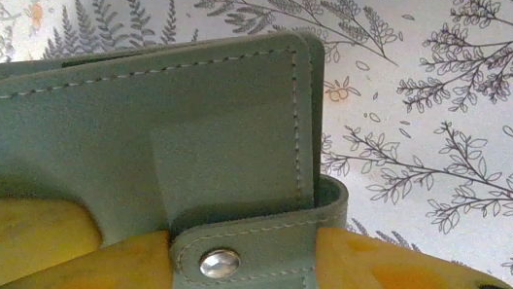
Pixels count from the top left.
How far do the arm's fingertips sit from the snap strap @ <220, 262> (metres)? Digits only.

0.008

